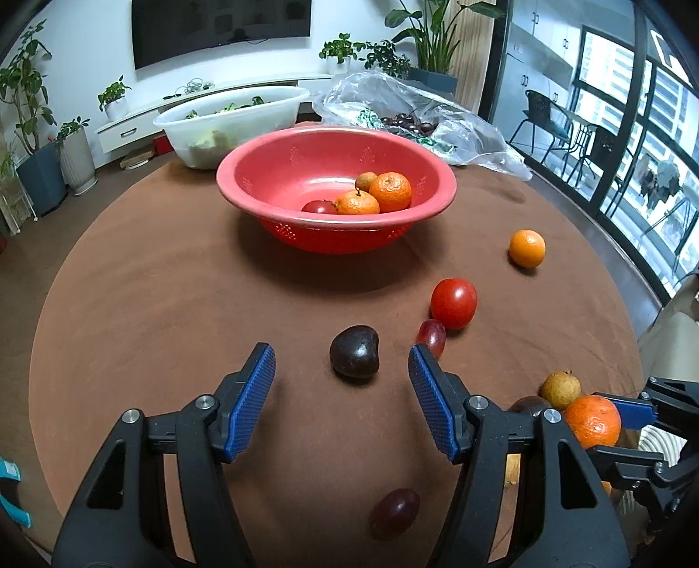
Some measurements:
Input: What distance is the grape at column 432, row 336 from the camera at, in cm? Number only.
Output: 15
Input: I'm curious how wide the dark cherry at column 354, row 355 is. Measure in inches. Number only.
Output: 1
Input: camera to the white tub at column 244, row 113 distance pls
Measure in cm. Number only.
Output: 24
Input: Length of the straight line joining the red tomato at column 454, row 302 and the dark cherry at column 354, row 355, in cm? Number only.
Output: 7
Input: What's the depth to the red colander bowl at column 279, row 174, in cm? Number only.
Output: 26
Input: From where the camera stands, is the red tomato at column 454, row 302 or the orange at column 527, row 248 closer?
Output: red tomato
